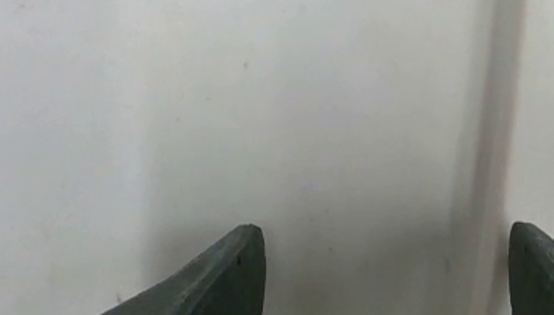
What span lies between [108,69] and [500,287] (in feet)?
0.345

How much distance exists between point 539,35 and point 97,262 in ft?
0.383

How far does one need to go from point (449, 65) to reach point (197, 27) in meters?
0.064

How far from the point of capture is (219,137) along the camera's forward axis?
16.6 centimetres

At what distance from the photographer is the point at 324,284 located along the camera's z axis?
0.521 feet

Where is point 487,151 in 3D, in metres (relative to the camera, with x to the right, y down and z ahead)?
(0.052, -0.002, 0.160)

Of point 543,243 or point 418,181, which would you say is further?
point 418,181

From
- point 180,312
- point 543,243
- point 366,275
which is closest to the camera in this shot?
point 180,312

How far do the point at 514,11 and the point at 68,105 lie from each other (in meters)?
0.110

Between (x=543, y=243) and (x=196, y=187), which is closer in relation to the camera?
(x=543, y=243)

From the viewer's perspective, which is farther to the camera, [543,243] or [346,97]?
[346,97]

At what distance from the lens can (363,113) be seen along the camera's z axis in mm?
167

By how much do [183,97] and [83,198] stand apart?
32mm

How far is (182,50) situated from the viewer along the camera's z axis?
17.0 cm

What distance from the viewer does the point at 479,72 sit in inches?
6.60

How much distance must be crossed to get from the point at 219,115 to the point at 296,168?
2.2 centimetres

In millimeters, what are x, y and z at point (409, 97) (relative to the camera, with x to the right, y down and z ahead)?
(34, -15, 168)

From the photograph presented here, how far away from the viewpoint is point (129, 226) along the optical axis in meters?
0.160

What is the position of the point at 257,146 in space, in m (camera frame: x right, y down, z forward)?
(-0.004, -0.003, 0.166)

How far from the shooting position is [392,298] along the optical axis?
0.157 metres

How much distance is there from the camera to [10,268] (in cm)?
15.7

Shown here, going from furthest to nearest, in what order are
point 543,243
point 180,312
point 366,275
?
point 366,275, point 543,243, point 180,312

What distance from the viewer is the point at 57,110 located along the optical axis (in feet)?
0.544
